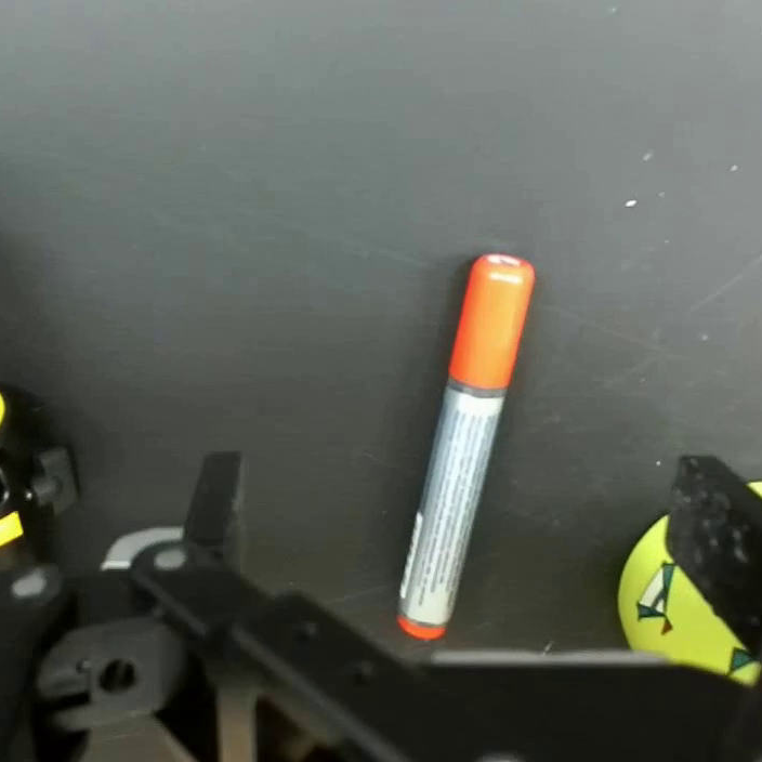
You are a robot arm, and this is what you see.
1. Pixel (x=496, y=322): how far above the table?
1.5 centimeters
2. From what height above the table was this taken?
23.5 centimeters
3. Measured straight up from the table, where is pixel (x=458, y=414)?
1.5 centimeters
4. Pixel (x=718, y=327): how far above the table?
0.0 centimeters
